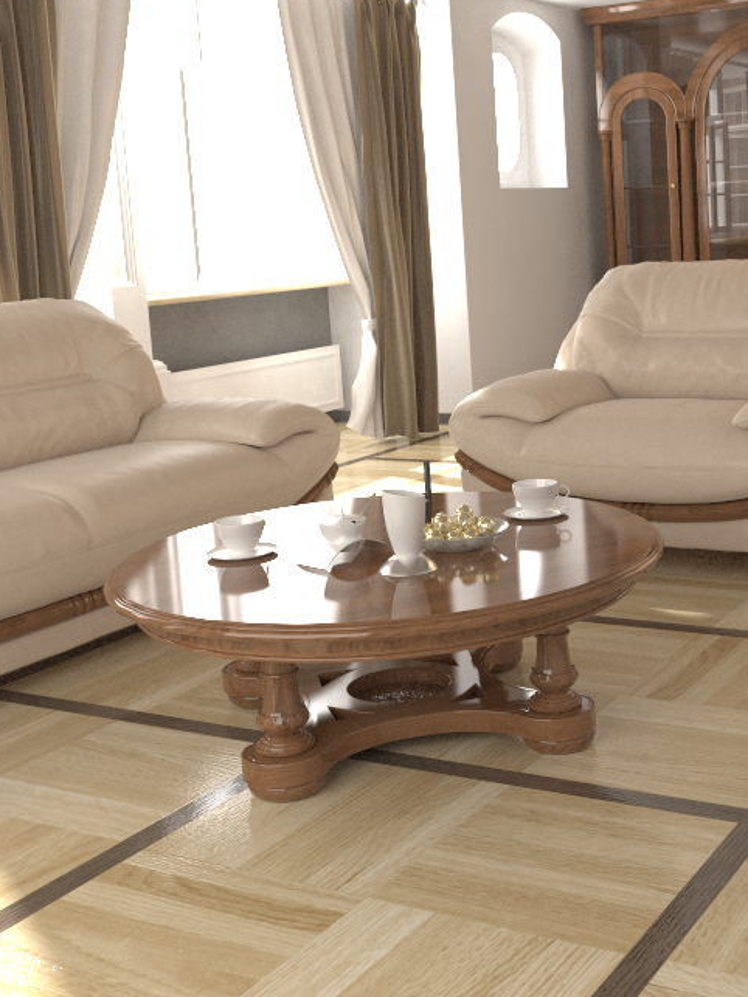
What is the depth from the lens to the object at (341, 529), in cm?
285.0
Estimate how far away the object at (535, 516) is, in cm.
317.6
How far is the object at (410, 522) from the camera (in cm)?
272.7
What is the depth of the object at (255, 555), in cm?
293.1
